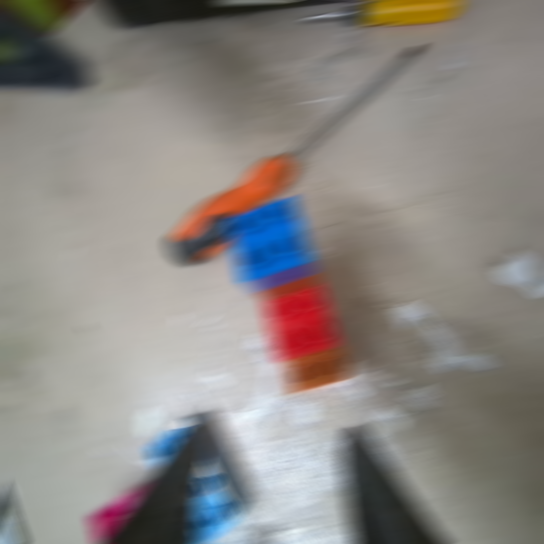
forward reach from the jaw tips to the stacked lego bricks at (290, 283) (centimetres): 7.1
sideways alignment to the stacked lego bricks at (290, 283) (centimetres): right: 0.9
